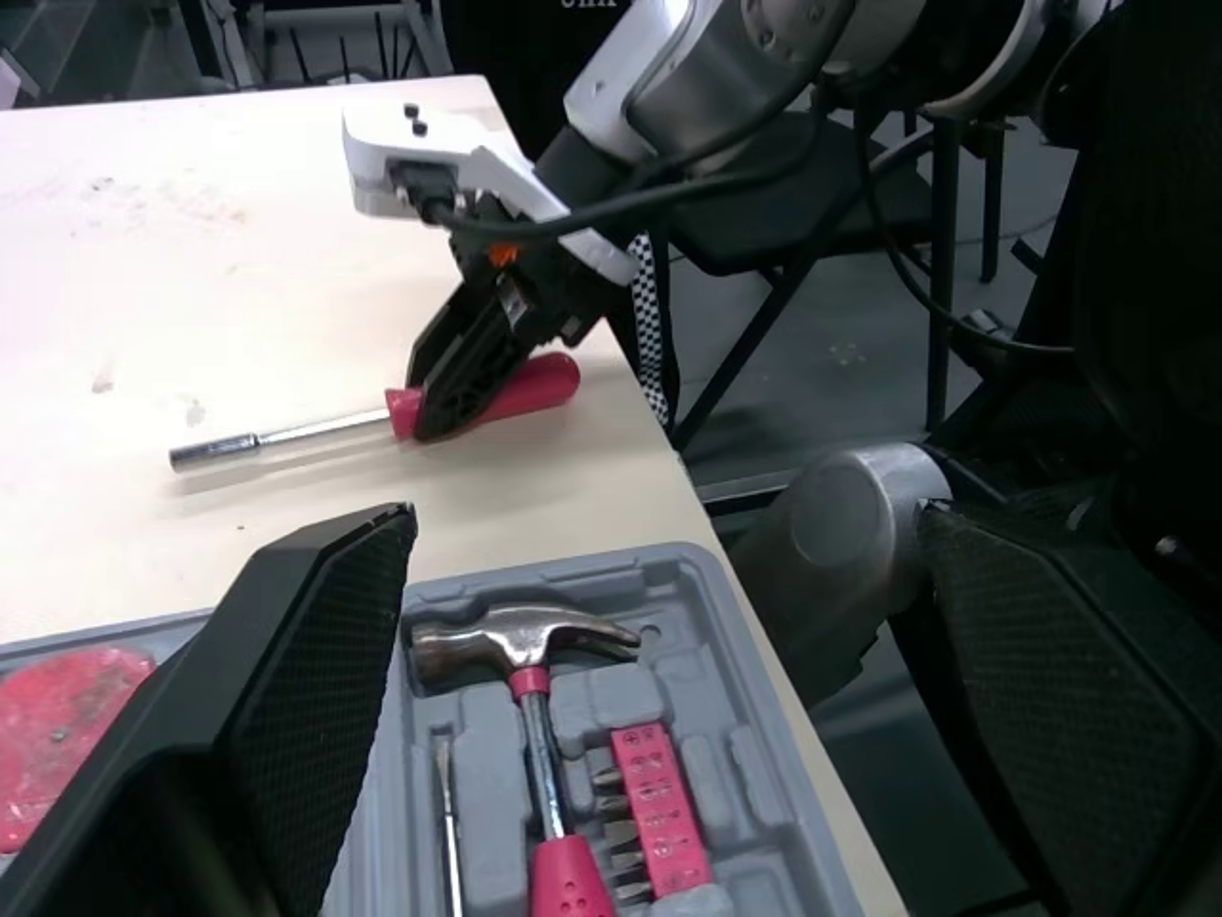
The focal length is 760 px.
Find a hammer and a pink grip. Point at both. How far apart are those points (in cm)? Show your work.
Hammer: pixel (516, 639), depth ≈ 24.4 cm
Pink grip: pixel (566, 883), depth ≈ 19.3 cm
Difference in the image plane ≈ 5.5 cm
Depth difference = 24.4 - 19.3 = 5.1 cm
Straight-line distance = √(difference in the image plane² + depth difference²) = √(5.5² + 5.1²) = 7.5 cm
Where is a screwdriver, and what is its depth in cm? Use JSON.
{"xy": [545, 383], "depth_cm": 33.2}
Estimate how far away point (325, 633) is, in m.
0.07
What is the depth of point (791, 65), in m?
0.26
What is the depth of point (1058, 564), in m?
0.07
